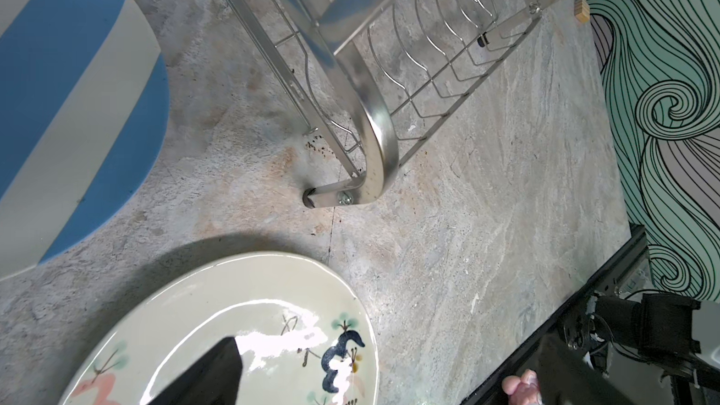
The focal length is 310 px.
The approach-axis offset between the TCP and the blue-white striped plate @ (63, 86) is 0.12 m.
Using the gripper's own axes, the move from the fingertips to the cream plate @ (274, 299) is 0.08 m left, 0.09 m down and 0.10 m forward.
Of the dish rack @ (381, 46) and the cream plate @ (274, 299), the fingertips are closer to the cream plate.
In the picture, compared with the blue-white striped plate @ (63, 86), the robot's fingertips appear lower.
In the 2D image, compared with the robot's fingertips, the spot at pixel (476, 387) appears lower.
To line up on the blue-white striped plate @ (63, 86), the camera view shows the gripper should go up.
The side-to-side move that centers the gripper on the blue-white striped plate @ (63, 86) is 0.19 m left.
